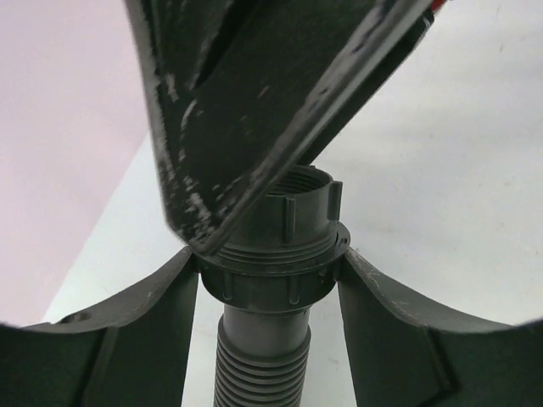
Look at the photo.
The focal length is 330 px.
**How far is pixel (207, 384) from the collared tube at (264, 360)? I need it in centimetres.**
24.3

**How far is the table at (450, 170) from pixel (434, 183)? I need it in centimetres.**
2.0

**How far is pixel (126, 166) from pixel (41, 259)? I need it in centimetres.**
20.0

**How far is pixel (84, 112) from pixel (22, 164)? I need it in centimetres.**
12.1

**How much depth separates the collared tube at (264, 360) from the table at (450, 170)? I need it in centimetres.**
18.3

